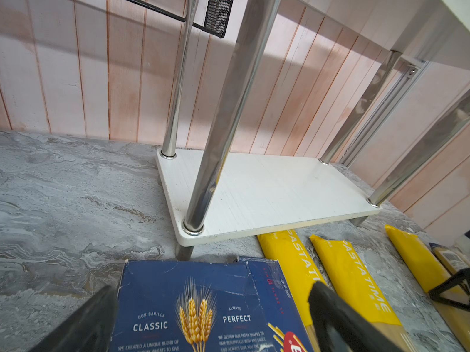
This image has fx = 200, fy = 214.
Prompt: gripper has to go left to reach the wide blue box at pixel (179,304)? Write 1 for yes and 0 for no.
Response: 1

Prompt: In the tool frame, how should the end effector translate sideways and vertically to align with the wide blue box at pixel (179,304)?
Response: 3.1 cm to the left and 8.8 cm down

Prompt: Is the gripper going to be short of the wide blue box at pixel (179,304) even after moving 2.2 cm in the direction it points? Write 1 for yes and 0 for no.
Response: 1

